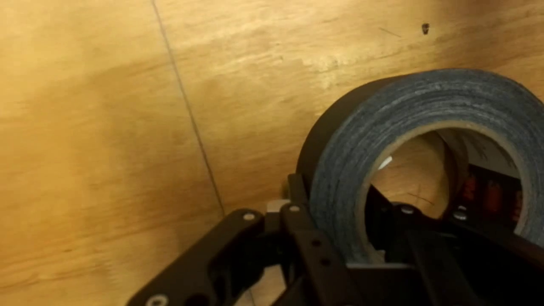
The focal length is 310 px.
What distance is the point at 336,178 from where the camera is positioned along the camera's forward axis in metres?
0.134

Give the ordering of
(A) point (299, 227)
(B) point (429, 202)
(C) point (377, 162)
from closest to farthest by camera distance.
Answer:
(A) point (299, 227) < (C) point (377, 162) < (B) point (429, 202)

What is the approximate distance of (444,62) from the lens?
0.591 feet

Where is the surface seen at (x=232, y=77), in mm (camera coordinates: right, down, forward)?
(-23, -43, 174)

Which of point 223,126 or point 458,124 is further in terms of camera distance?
point 223,126

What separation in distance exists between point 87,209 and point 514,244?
0.205 m

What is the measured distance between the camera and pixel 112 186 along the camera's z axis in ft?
0.594

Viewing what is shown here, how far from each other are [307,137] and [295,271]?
91mm

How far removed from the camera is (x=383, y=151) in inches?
5.18

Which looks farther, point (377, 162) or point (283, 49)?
point (283, 49)

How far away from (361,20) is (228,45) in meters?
0.075

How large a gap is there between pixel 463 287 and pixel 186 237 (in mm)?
152

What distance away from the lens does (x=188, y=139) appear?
0.179m

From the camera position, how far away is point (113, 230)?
18.6cm

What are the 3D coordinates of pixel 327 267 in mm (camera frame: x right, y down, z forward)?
(15, 31, 86)

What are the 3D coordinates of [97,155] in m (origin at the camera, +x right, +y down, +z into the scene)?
(-0.099, 0.001, 0.177)

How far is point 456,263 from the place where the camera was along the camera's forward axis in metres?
0.090

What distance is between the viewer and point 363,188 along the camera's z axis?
13.5 cm

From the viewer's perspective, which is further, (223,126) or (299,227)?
(223,126)

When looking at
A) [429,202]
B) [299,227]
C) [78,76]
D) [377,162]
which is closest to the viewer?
[299,227]

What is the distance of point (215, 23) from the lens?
0.167 meters

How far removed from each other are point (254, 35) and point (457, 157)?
13.8 cm

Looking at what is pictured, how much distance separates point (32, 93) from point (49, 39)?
3.0 cm
